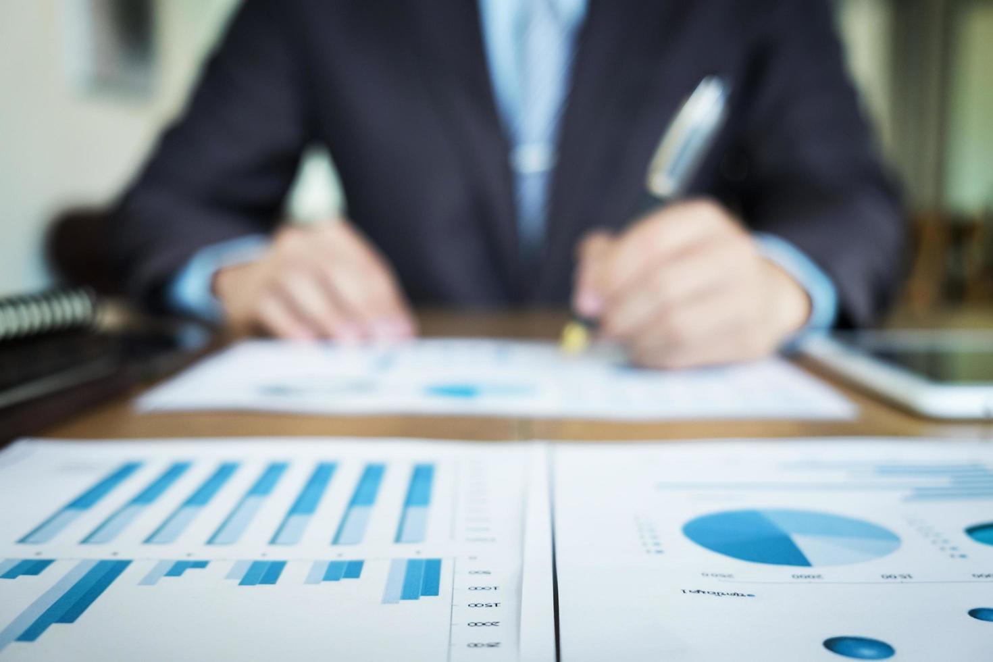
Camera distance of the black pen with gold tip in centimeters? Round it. Around 46 centimeters.
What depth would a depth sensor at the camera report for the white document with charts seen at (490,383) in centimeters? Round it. Around 42 centimeters.
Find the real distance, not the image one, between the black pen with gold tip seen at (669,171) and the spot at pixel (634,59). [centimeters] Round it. It's about 21 centimeters.
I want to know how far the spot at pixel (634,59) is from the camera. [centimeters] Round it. 64 centimeters, roughly.
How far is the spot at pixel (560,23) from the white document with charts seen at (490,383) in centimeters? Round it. Close to 34 centimeters.
